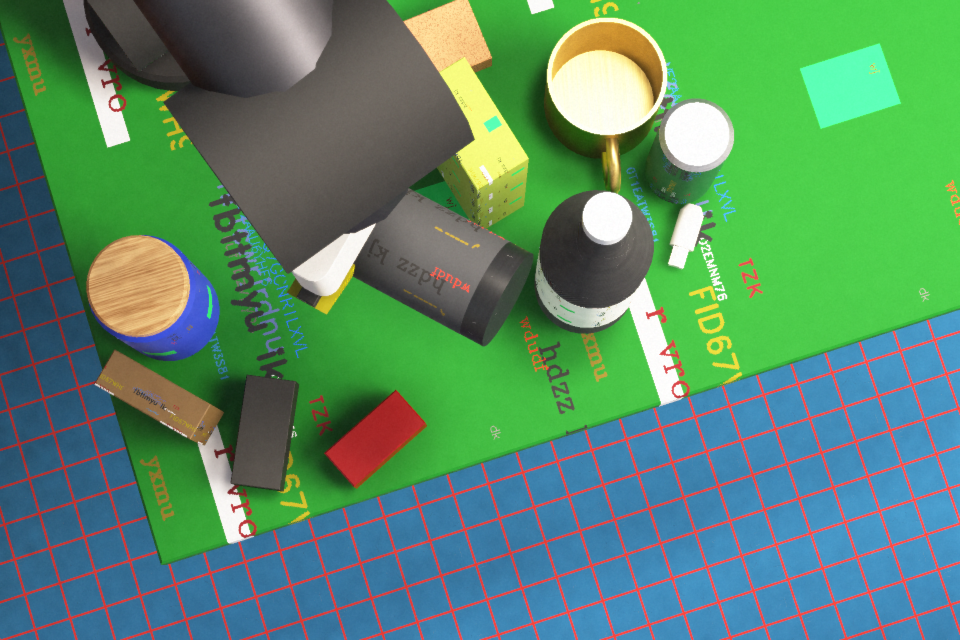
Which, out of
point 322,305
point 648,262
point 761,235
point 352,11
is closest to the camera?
point 352,11

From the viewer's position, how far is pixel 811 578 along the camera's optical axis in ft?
7.335

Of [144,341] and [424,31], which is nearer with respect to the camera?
[144,341]

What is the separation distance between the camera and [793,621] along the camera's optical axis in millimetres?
2230

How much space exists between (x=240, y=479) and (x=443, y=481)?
762 millimetres

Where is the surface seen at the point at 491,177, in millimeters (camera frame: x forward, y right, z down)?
(1376, 8, -96)

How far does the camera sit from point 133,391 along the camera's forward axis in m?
1.465

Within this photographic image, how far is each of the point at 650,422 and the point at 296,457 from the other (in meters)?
0.792

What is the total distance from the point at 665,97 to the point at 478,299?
441 mm

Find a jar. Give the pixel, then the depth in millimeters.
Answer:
(152, 297), 1396 millimeters

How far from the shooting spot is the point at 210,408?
4.829 feet

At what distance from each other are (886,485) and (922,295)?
0.736 metres

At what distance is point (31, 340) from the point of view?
2.270 meters

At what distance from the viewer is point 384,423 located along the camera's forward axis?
150.4 centimetres

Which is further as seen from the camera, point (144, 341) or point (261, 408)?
point (261, 408)

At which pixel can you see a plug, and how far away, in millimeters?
[685, 234], 1542 millimeters

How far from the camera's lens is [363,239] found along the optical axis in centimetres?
116.2

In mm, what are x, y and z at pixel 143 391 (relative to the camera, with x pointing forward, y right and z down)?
(1465, -242, 51)

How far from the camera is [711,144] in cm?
142.7
